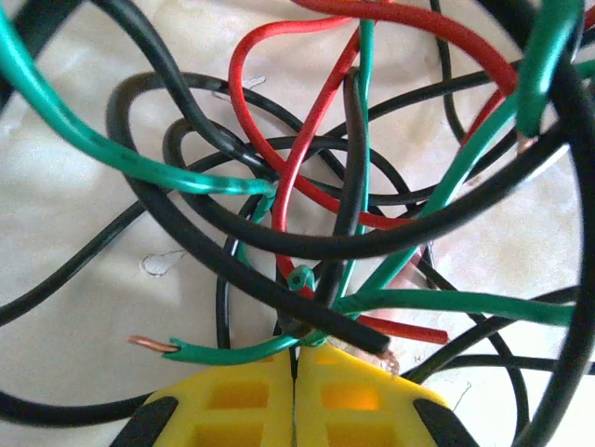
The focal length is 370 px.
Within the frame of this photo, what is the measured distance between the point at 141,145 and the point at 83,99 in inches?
0.69

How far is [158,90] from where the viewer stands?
97 mm

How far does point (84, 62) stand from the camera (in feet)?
0.300

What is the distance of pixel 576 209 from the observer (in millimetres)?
150

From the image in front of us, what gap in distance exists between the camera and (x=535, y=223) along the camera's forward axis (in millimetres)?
141

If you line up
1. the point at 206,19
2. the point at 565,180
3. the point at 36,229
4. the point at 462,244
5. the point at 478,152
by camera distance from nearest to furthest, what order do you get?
the point at 478,152 < the point at 36,229 < the point at 206,19 < the point at 462,244 < the point at 565,180

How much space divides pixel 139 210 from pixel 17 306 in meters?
0.033

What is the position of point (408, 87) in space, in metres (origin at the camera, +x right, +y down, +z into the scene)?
(0.041, -0.049, 0.127)

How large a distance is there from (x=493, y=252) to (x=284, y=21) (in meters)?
0.105

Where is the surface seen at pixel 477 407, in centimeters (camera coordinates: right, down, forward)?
(6.2, 6.0, 12.0)

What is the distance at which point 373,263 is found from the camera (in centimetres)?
11.3

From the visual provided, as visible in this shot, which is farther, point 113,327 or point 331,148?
point 331,148

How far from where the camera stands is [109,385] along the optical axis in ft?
0.278

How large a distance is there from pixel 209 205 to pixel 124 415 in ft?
0.186

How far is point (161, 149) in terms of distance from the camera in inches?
3.76

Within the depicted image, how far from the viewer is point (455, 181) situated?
6.7 centimetres

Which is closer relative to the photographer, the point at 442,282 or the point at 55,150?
the point at 55,150
